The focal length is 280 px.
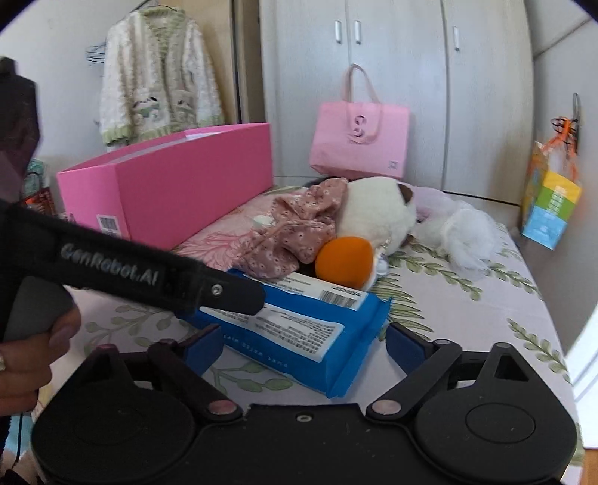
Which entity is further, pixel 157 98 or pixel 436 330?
pixel 157 98

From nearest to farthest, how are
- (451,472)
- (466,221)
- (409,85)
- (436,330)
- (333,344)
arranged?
1. (451,472)
2. (333,344)
3. (436,330)
4. (466,221)
5. (409,85)

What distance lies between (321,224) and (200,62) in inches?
47.24

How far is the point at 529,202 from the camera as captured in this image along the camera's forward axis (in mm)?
558

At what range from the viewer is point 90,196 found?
0.230 m

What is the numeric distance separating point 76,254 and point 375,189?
205mm

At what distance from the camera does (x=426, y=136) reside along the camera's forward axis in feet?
2.779

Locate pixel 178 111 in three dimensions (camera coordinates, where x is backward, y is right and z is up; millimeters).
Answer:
(-950, -521, 639)

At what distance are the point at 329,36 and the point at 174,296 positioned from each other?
1086 mm

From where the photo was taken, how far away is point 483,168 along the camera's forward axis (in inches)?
32.32

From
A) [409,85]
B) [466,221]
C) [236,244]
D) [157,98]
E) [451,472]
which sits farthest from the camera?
[157,98]

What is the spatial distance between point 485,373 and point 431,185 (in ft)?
3.367

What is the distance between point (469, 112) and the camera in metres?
0.738

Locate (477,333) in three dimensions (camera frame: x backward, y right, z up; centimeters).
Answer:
(-16.6, 12.4, -4.9)

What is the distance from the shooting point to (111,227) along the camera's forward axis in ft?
0.779

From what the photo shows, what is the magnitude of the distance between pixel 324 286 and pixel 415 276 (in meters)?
0.092

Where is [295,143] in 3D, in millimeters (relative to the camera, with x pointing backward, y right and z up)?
(-1034, -28, 484)

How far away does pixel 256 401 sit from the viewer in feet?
0.441

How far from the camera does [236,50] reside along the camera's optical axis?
69.3 cm

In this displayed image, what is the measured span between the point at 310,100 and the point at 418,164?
469 millimetres

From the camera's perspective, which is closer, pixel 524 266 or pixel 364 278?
pixel 364 278

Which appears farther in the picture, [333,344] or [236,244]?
[236,244]

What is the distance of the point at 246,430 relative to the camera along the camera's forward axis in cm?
4.9
